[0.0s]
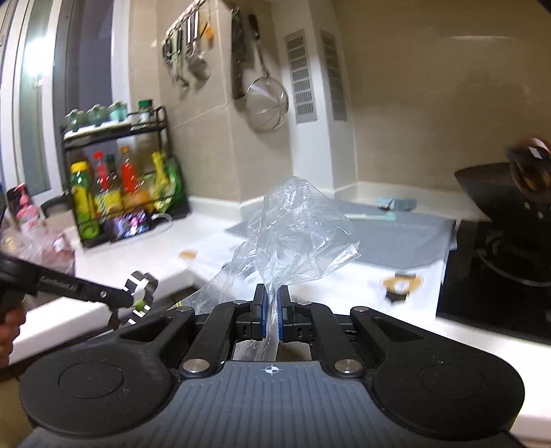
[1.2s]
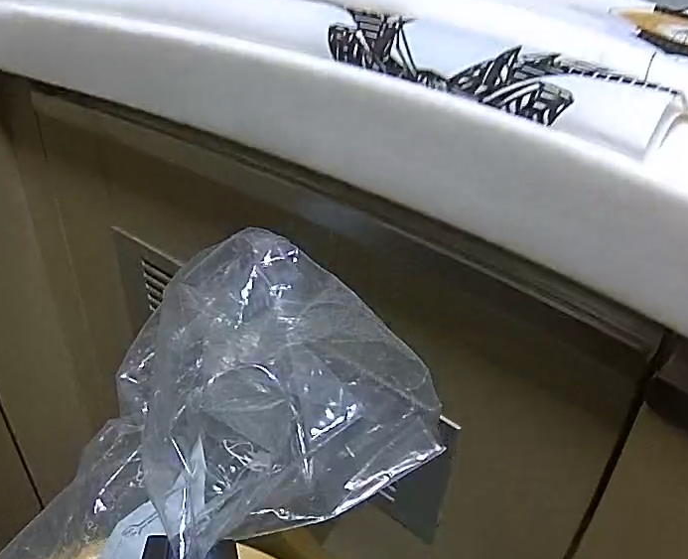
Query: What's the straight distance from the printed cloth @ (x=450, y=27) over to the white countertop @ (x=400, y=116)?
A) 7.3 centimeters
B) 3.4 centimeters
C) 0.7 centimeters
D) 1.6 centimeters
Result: B
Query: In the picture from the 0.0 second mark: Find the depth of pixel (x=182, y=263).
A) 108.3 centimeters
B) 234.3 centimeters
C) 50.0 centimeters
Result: C
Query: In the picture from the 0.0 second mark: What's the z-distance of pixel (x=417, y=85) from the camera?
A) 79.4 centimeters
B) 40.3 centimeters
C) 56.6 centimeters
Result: C
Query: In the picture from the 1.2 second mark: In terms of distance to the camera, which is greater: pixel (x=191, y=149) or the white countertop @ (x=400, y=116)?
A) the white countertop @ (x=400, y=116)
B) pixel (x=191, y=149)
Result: B
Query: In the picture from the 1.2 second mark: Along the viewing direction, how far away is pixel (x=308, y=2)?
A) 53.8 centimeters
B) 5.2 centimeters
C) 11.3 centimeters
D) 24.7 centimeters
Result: D
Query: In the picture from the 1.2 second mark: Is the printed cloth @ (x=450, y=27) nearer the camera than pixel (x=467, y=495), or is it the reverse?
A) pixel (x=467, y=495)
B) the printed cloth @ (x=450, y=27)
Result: B
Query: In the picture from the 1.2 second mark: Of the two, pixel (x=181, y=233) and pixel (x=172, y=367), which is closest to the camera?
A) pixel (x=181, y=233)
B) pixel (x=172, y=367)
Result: B
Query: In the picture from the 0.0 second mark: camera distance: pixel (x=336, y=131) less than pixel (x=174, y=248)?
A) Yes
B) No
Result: B
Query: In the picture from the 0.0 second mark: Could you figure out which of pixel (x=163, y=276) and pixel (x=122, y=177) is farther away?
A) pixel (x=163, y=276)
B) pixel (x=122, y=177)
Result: B
